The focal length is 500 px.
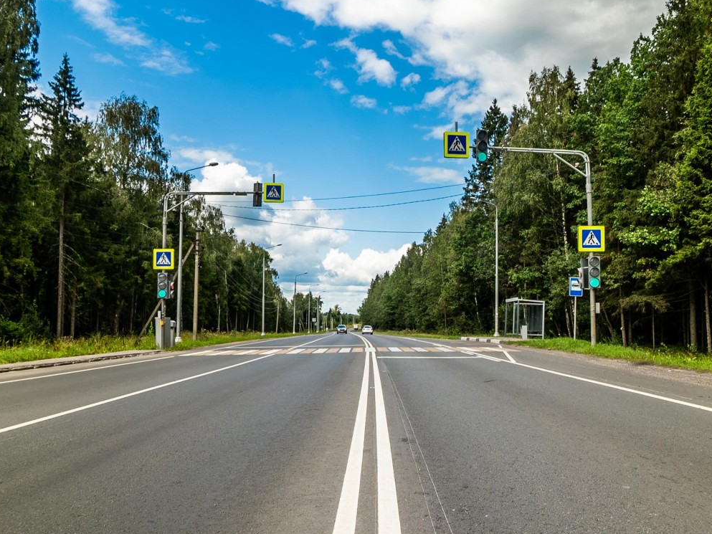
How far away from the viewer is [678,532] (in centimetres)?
312

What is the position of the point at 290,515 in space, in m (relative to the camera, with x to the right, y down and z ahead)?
(-0.46, 1.74, 3.48)

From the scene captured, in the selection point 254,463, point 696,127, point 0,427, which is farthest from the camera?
point 696,127

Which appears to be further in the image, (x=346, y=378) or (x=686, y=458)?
(x=346, y=378)

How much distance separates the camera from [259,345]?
105 feet

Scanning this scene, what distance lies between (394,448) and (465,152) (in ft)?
37.3

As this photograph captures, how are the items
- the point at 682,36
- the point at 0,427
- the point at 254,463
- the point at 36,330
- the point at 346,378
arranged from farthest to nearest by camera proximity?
1. the point at 36,330
2. the point at 682,36
3. the point at 346,378
4. the point at 0,427
5. the point at 254,463

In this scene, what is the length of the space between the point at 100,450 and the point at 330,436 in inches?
96.9

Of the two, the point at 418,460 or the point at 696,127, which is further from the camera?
the point at 696,127

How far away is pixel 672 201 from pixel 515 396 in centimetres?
1478

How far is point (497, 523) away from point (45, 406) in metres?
7.65

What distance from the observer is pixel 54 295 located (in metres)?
39.1

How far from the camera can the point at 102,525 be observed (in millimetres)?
3324

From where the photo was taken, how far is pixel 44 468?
4587mm

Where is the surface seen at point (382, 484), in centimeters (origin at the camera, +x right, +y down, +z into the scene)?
(22, 181, 412)

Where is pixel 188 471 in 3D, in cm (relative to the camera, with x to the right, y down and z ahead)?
(-151, 185, 447)

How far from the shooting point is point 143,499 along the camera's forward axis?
3799 millimetres

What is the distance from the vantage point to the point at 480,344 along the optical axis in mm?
30959

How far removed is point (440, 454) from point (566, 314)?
33009 mm

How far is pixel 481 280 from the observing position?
51015mm

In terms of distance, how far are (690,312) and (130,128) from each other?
140 ft

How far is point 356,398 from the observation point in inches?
341

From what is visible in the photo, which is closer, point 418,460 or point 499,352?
point 418,460
